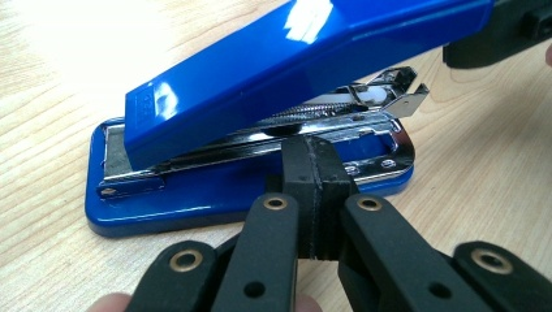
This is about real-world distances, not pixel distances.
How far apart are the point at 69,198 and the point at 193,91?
2.72 inches

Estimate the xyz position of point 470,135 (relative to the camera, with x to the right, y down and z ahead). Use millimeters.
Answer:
(108, -11, 156)

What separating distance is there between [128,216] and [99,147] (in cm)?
3.2

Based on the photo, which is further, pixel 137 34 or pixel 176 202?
pixel 137 34

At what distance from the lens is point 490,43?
0.088 m

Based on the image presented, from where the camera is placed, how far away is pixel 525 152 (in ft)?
0.508

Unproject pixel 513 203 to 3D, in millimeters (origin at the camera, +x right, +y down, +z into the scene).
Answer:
(115, 23, 135)

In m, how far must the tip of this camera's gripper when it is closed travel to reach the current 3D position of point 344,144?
0.024

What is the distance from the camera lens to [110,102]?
135 millimetres

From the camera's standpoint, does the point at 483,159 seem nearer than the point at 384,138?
No

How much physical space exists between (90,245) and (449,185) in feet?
0.509

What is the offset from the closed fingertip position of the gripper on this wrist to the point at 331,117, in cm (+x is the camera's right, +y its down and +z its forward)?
(1.3, -2.3, 0.0)

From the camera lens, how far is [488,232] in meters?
0.125

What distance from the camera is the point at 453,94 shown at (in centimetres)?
17.5

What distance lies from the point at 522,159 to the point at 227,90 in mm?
166

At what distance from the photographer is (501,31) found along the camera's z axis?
8.6 cm

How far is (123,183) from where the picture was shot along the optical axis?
9.7 cm

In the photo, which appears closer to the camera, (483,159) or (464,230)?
(464,230)

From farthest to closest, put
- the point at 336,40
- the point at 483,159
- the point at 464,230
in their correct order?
1. the point at 483,159
2. the point at 464,230
3. the point at 336,40

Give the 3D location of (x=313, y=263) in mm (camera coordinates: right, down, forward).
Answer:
(14, 40, 104)

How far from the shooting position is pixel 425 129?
0.154m

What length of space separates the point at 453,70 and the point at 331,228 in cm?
17.8

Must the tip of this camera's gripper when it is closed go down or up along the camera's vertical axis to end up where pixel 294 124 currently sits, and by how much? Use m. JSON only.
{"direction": "up", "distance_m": 0.020}

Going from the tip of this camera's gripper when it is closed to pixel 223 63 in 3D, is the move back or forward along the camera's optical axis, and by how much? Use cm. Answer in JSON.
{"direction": "back", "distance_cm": 2.9}

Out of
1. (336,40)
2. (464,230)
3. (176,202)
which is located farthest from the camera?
(464,230)

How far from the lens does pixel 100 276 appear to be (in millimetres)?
94

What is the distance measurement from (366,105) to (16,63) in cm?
17.0
